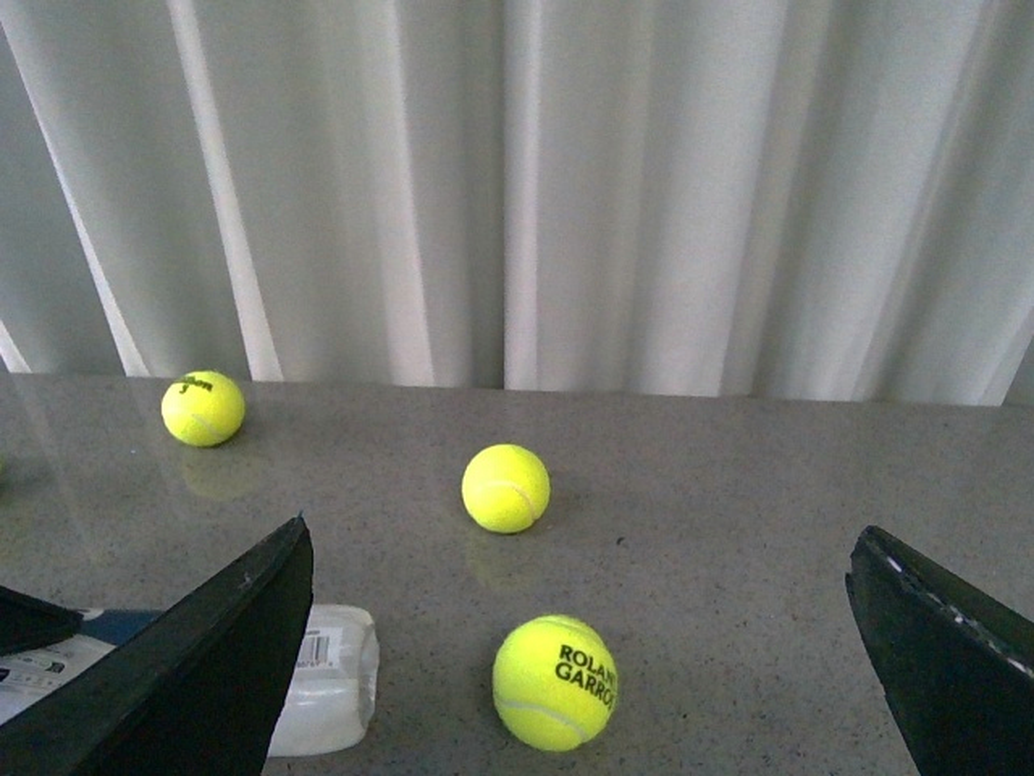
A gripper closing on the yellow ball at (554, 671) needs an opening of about 6.5 centimetres.
